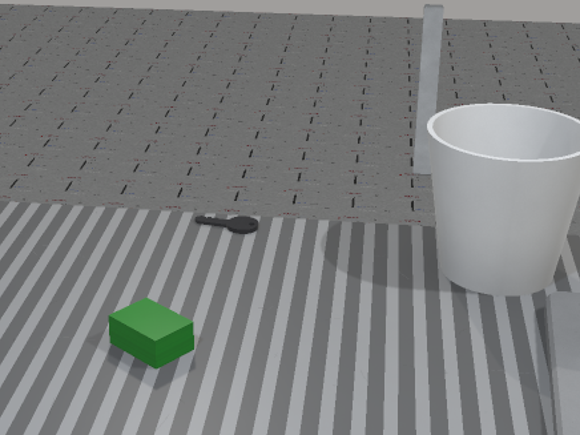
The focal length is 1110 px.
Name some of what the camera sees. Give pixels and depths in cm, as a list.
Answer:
- cup (506, 198): 58.8 cm
- block (150, 333): 54.5 cm
- key (232, 224): 69.1 cm

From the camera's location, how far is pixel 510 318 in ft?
1.971

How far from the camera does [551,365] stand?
21.32 inches

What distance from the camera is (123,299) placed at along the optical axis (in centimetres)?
60.7

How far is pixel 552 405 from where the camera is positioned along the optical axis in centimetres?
52.1

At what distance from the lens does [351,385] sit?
53.9 cm

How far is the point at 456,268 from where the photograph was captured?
2.059ft

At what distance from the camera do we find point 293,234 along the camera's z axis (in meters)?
0.686

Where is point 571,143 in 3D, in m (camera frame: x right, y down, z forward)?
(0.157, -0.042, 0.634)

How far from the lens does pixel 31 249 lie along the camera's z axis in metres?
0.660
